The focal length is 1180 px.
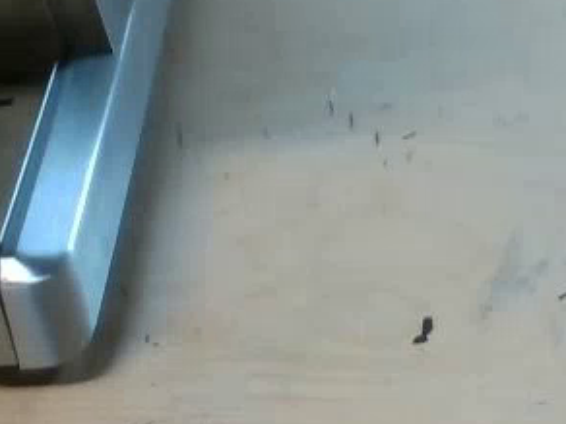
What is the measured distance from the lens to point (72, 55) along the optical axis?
0.497 metres

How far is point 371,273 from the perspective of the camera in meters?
0.456

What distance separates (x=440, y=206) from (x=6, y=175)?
0.168 metres

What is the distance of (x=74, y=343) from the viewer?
1.402 ft

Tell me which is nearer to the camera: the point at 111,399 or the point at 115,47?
the point at 111,399

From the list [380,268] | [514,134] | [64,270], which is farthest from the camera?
[514,134]

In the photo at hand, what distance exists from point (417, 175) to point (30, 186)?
0.157m

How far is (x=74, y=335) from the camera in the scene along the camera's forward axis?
0.426 meters

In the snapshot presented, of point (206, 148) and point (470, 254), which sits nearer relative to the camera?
point (470, 254)

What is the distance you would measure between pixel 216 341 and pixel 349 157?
11.0 centimetres

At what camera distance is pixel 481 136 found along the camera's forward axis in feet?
1.651

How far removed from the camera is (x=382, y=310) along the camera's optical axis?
0.441 meters

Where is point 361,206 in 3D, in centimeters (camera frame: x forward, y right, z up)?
(48.5, 3.2, 0.2)

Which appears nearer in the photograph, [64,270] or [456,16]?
[64,270]

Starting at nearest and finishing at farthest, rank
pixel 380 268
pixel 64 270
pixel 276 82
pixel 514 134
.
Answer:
pixel 64 270 → pixel 380 268 → pixel 514 134 → pixel 276 82

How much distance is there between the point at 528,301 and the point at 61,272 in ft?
0.555

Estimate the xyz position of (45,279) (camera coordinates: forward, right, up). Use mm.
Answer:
(412, -82, -24)

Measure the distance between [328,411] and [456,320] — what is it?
0.060 metres

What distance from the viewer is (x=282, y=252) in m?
0.472

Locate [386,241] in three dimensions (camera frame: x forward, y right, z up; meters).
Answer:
(0.468, 0.041, -0.011)

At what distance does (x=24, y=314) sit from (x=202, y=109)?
0.164 m

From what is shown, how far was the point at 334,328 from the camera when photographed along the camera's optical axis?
0.440 m

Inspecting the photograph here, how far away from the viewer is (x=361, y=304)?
1.462ft
